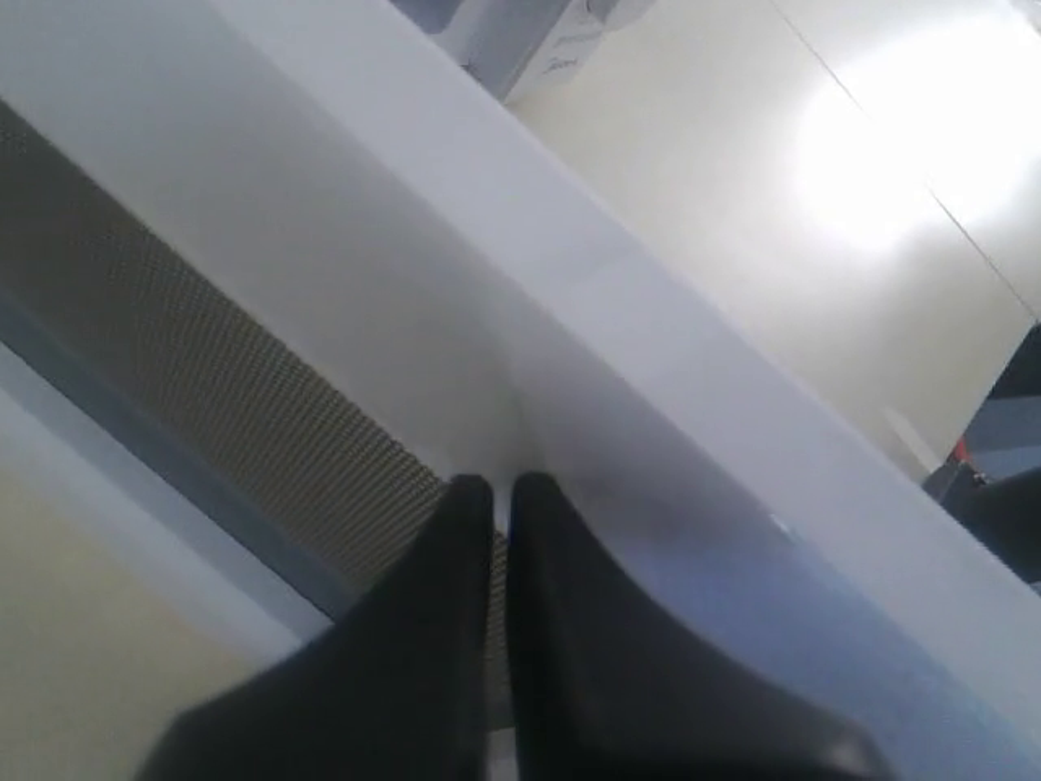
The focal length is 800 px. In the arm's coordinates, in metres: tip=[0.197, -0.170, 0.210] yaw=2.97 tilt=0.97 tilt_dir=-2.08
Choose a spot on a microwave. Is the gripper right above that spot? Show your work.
Microwave: pixel (518, 47)
Where the gripper would land: (248, 722)
Gap right in the image ≈ 0.071 m
Gap up in the image ≈ 0.324 m
Image right, in the arm's axes = (cos(yaw), sin(yaw)) = (cos(2.97), sin(2.97)) = (-0.985, 0.171)
Image up, in the arm's axes = (-sin(yaw), cos(yaw)) = (-0.171, -0.985)
Move = gap right · image right + gap up · image up = 0.071 · (-0.985, 0.171) + 0.324 · (-0.171, -0.985) = (-0.125, -0.307) m
Target = tip + move = (0.197, -0.170) + (-0.125, -0.307) = (0.072, -0.477) m
Length of the move = √((-0.125)² + (-0.307)²) = 0.331 m
Lined up (within 0.02 m)? 0.331 ≥ 0.02, so no
